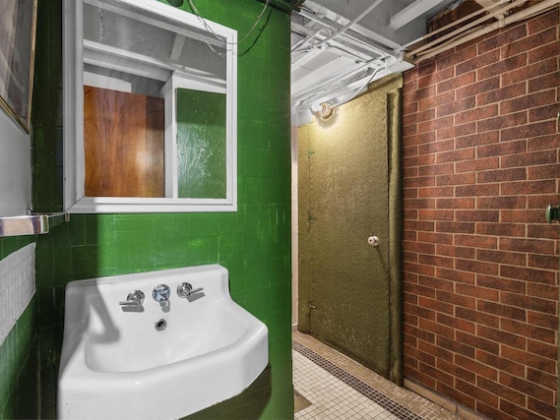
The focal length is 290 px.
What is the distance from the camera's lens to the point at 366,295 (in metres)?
2.26

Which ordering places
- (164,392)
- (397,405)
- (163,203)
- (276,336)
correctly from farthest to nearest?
(397,405) > (276,336) > (163,203) > (164,392)

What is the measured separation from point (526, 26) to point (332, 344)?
8.22ft

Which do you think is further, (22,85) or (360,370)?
(360,370)

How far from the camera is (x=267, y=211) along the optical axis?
141 centimetres

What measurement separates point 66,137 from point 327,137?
1.98 metres

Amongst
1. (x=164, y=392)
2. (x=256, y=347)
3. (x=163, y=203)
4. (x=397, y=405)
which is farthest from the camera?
(x=397, y=405)

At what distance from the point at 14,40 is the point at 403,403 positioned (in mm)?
2465

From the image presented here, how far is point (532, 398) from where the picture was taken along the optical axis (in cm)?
150

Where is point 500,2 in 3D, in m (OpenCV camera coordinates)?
(1.06, -1.00, 1.43)

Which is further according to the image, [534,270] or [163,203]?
[534,270]

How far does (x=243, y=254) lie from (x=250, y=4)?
3.84 ft

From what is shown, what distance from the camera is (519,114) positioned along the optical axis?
1535 mm

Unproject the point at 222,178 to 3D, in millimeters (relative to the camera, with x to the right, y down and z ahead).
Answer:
(-258, -141, 1296)

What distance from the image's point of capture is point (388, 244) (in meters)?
2.10

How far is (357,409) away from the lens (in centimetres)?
182

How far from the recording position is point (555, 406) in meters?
1.42

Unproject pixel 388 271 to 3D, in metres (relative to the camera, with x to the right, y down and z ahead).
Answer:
(0.78, 0.45, 2.11)

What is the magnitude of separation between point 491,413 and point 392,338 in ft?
2.06

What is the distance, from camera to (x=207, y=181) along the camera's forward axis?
1270 millimetres

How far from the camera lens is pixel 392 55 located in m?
1.89

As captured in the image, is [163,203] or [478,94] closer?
[163,203]

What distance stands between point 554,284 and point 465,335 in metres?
0.57
